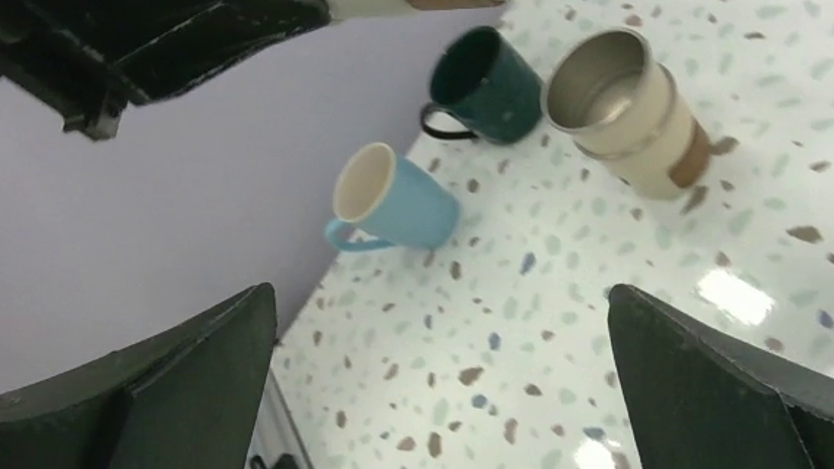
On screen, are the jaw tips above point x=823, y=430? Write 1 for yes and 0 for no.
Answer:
1
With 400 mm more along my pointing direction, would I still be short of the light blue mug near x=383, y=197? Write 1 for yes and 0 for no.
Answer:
0
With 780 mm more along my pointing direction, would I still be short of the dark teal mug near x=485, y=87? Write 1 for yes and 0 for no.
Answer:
0
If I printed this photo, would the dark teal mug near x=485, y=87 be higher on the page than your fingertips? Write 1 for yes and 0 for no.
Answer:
1
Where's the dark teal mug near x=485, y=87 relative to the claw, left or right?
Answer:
right
